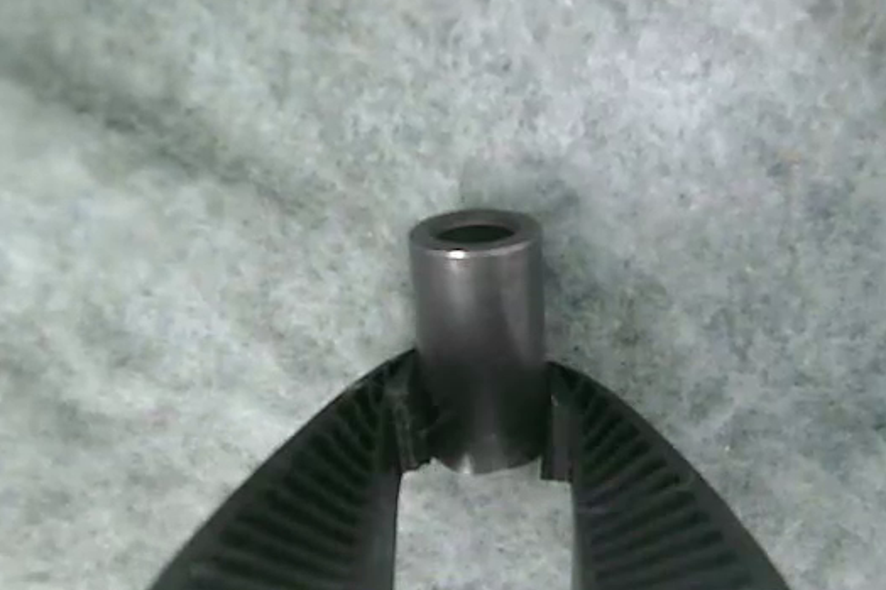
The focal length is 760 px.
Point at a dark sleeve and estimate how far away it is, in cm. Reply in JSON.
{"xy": [477, 335], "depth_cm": 10.3}
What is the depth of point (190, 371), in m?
0.117
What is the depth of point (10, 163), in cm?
10.7
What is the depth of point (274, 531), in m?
0.085
